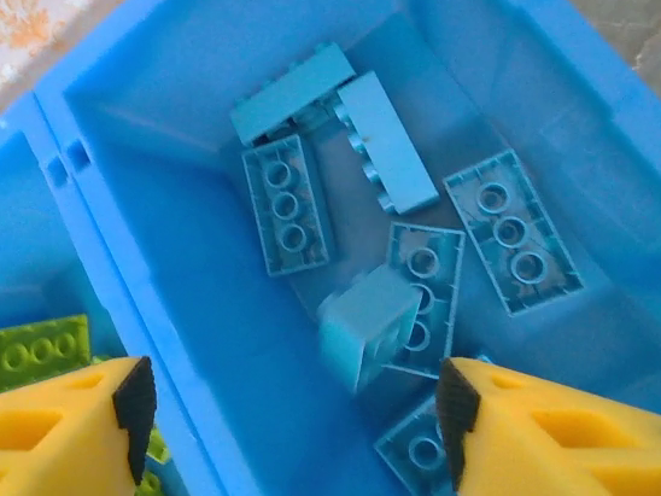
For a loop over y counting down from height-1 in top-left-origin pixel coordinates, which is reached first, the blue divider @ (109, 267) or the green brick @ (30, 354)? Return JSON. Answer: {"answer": "the green brick"}
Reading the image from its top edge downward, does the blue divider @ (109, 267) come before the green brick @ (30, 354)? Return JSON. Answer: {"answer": "yes"}
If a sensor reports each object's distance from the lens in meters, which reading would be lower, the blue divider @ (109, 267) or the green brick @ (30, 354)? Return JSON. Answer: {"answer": "the blue divider"}
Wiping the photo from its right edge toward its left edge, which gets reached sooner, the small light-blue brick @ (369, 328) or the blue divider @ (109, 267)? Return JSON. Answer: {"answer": "the small light-blue brick"}
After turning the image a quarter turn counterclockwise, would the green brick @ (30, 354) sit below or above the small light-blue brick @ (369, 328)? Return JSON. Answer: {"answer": "below"}
